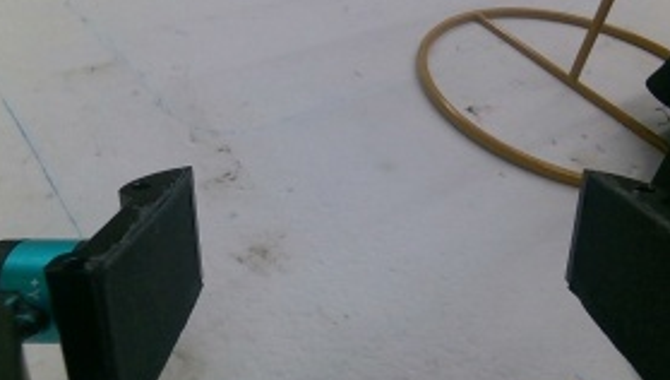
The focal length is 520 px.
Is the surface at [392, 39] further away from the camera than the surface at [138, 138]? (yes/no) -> yes
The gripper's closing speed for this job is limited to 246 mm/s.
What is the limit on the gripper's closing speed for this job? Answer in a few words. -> 246 mm/s
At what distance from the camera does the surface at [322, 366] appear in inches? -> The surface at [322, 366] sits about 6.0 inches away.
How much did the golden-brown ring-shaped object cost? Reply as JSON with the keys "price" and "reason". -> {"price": null, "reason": "The photo doesn't show what the object cost, so I can't tell."}
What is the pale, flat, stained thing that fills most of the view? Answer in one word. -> Surface
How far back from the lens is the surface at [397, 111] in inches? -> Approximately 9.9 inches.
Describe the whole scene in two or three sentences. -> Two black gripper fingers reach in from the left and right over a pale surface with smudges and stains. At the upper right is a golden-brown ring with a bar across it and a rod rising from the bar, next to something dark at the edge. A teal part shows at the left edge, and a thin blue line runs across the surface nearby.
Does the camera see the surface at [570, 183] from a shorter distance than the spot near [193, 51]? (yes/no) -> yes
